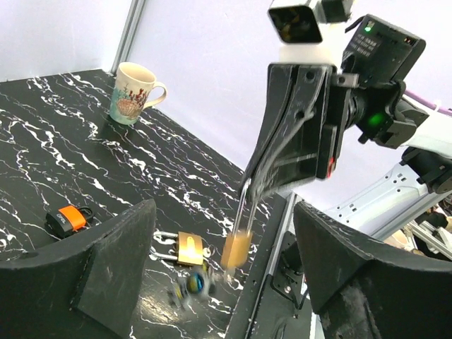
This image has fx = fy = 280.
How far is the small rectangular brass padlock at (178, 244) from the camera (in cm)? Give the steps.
Physical span ≈ 6.1 cm
Endpoints: (176, 261), (181, 231)
Span in pixels = √((181 - 176)² + (261 - 231)²) = 30 px
Distance from the camera = focal length × physical span / span in pixels = 280 × 6.1 / 30 = 56.9 cm
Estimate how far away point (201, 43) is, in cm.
81.7
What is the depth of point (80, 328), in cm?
7.6
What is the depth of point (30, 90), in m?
0.647
